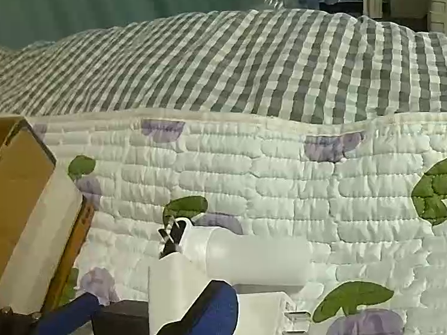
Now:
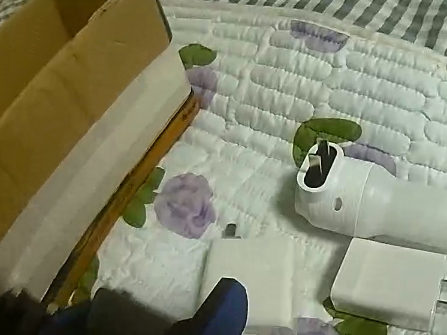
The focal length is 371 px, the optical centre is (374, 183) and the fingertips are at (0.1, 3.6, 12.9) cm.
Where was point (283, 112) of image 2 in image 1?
[149, 200]
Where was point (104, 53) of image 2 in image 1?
[9, 189]
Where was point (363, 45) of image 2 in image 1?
[196, 126]
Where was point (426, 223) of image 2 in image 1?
[262, 269]
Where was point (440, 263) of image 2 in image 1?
[280, 301]
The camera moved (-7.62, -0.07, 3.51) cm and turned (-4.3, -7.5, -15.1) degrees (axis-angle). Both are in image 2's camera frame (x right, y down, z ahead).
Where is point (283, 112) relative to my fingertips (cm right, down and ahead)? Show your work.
Same point in image 1: (149, 200)
Lens distortion: too large to triangulate
Depth ~ 23.5 cm
Right of the camera ~ -6.0 cm
Down from the camera ~ -4.7 cm
Offset = (right, down, depth) - fingertips = (-6.0, -4.7, 23.5) - (0.1, 3.6, 12.9) = (-6.1, -8.3, 10.6) cm
Is that point where the fingertips would close? no
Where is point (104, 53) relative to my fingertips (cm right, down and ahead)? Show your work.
Same point in image 1: (9, 189)
Lens distortion: too large to triangulate
Depth ~ 14.4 cm
Right of the camera ~ -13.9 cm
Down from the camera ~ -6.7 cm
Offset = (right, down, depth) - fingertips = (-13.9, -6.7, 14.4) - (0.1, 3.6, 12.9) = (-14.0, -10.3, 1.5) cm
Is that point where the fingertips would close? no
